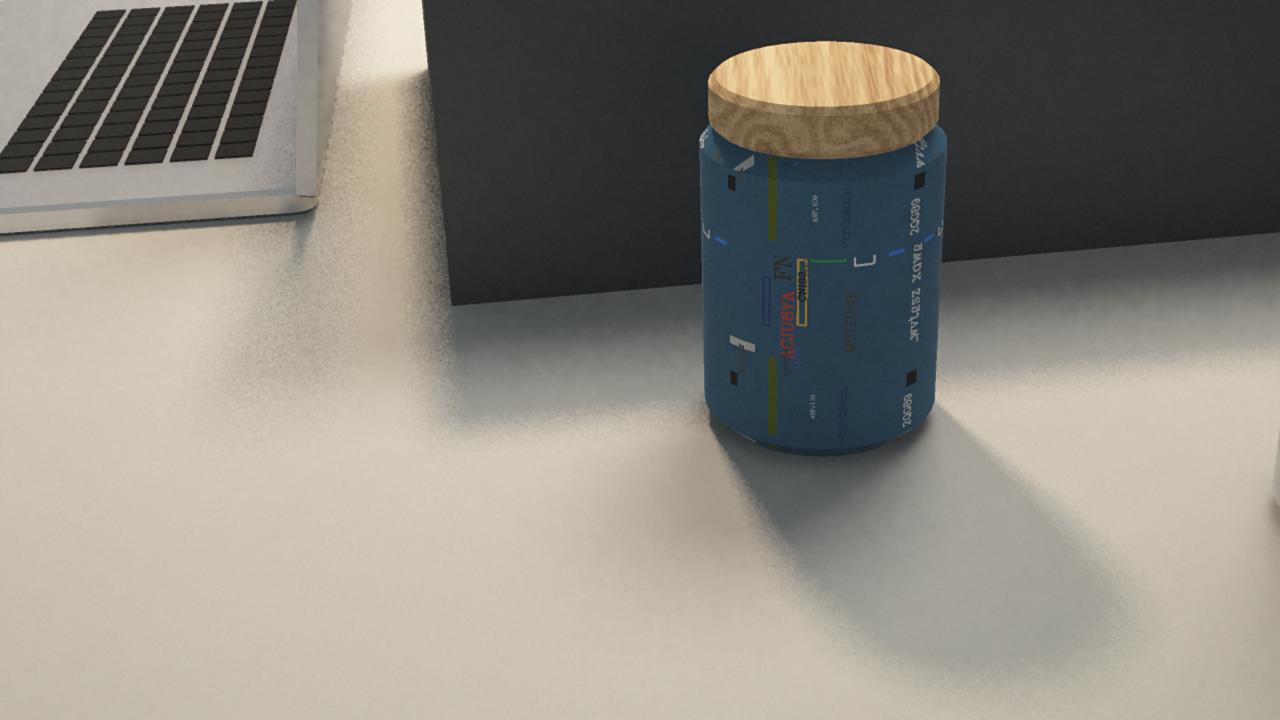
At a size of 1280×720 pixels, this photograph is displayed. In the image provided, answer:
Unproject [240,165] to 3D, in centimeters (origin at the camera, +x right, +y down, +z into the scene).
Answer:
(-16.9, -8.3, 72.6)

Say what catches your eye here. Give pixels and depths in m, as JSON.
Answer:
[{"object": "laptop", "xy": [164, 110], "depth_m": 0.794}]

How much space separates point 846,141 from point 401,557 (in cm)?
16.7

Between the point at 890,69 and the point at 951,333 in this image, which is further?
the point at 951,333

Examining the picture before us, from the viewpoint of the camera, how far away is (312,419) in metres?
0.545

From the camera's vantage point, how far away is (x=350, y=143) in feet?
2.568

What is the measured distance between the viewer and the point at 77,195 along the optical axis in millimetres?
700

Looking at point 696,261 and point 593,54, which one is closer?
point 593,54

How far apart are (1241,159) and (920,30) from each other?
0.454ft

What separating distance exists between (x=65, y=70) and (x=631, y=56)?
39.5 cm

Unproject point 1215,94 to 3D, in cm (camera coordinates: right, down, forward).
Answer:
(21.0, -9.7, 62.4)

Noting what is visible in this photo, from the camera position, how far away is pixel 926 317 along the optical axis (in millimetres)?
502

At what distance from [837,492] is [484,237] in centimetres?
18.0

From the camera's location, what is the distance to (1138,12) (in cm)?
60.6

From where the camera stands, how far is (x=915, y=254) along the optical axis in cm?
48.7

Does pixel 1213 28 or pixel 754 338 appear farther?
pixel 1213 28

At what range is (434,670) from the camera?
16.73 inches

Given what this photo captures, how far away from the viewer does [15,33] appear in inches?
36.50
